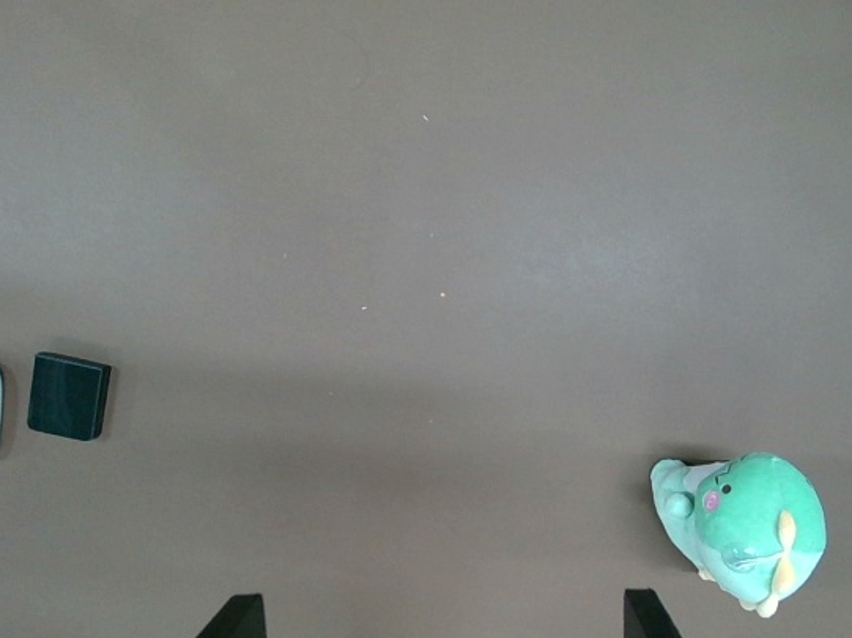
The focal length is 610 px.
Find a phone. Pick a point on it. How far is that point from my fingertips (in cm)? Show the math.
Where the fingertips would meet: at (445, 602), depth ≈ 16.4 cm
Phone: at (70, 394), depth ≈ 63.9 cm
Ahead = object depth - fingertip depth = 63.9 - 16.4 = 47.5 cm
Right of the fingertips ≈ -42.9 cm
Down from the fingertips ≈ -4.5 cm
Straight-line distance = √(ahead² + right² + down²) = √(47.5² + (-42.9)² + (-4.5)²) = 64.2 cm
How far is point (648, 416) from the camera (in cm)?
64.7
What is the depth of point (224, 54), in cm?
61.2
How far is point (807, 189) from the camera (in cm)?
61.7
